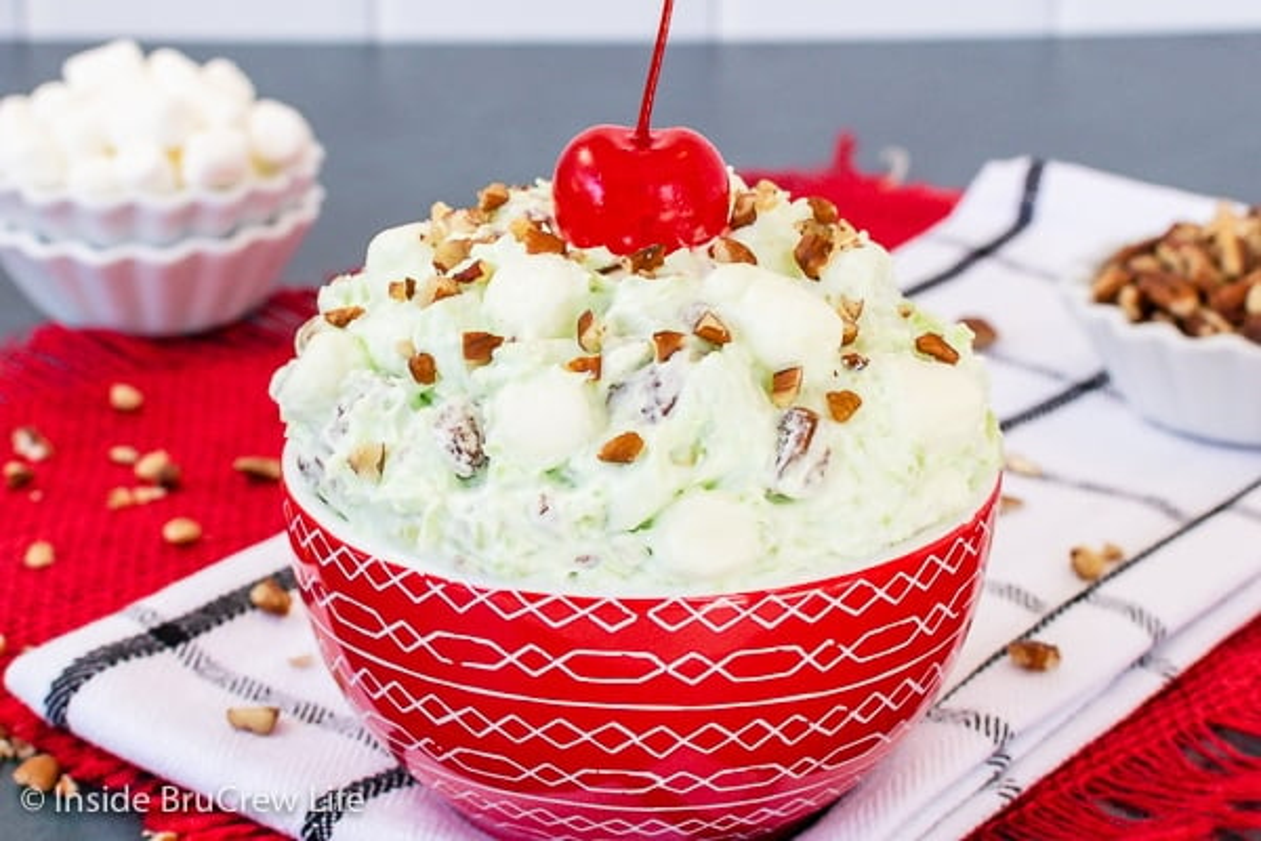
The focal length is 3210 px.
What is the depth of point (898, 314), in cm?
51.9
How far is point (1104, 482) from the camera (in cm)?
65.6
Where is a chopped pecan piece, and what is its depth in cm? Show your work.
Position in the image: (461, 438)
Opposite edges: (448, 404), (471, 476)
Size in the image = √((471 - 448)² + (476 - 404)²) = 76 px
Real size ≈ 1.1 cm
Depth = focal length · real size / size in the image = 3210 · 1.1 / 76 = 46.5 cm
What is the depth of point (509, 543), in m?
0.482
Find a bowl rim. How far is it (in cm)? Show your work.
Position in the image: (532, 593)
Opposite edges: (286, 530), (993, 518)
Size in the image = √((993 - 286)² + (530 - 518)²) = 707 px
Real size ≈ 11.1 cm
Depth = focal length · real size / size in the image = 3210 · 11.1 / 707 = 50.4 cm
